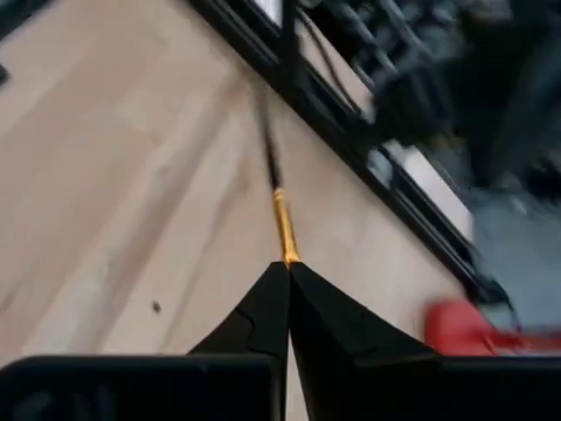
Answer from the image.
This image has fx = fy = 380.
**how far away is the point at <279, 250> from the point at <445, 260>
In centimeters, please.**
36.9 centimeters

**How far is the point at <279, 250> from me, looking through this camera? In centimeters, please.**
38.4 centimeters

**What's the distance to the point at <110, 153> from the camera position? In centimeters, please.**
28.3 centimeters

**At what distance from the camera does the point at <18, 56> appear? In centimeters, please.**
25.0 centimeters

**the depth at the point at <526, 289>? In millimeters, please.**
3095 millimeters

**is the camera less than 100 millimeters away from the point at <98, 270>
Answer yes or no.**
no

